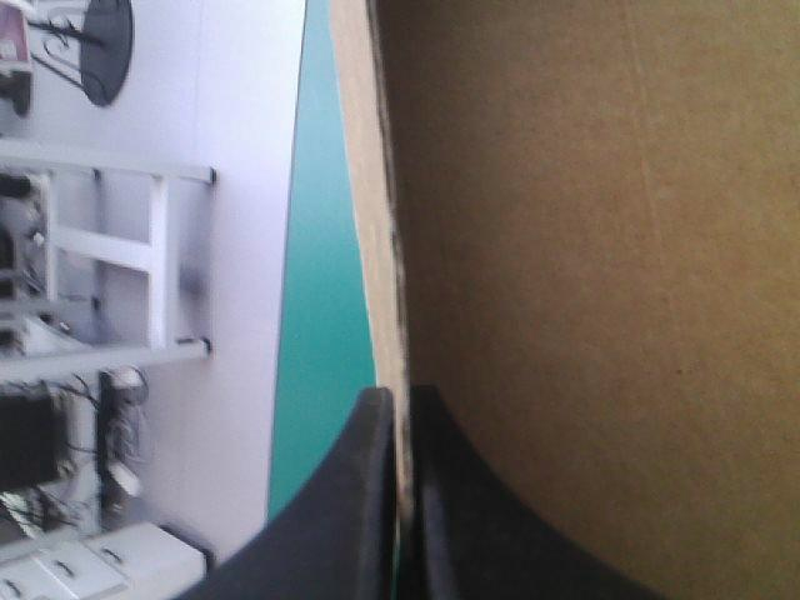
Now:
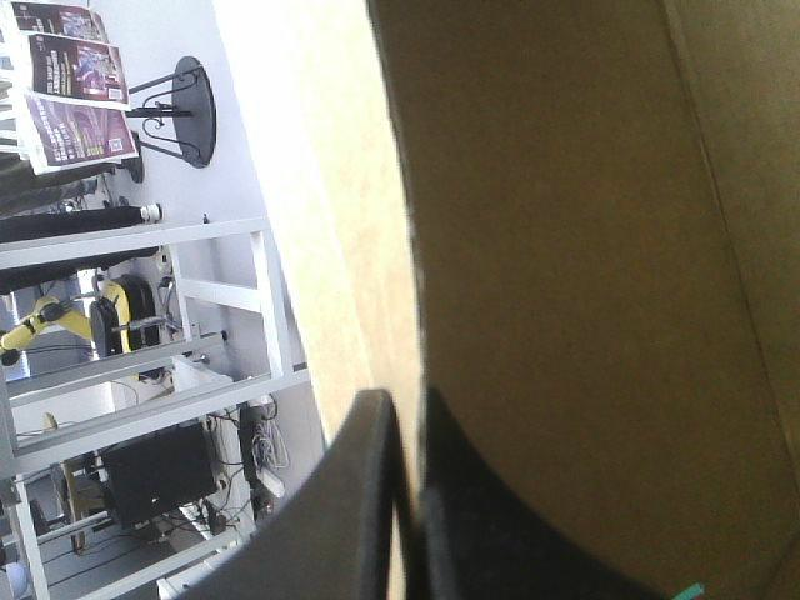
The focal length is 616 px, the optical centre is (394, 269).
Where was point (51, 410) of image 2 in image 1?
out of view
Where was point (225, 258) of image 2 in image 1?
[115, 208]
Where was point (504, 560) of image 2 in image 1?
on the gripper
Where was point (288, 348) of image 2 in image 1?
[175, 318]
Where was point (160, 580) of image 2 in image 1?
out of view
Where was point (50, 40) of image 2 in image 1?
out of view
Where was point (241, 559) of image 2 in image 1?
on the gripper
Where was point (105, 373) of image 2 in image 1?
out of view
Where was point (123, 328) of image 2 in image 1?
out of view
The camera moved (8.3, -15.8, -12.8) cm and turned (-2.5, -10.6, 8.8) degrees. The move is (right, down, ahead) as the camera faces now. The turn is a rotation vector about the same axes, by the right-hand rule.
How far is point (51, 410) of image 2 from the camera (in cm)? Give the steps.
Match in image 1: out of view, so can't triangulate
Depth by eye ≈ 333.6 cm
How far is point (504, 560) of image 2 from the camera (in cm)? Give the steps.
Match in image 1: it moves with the camera, so can't triangulate
Depth by eye ≈ 6.4 cm
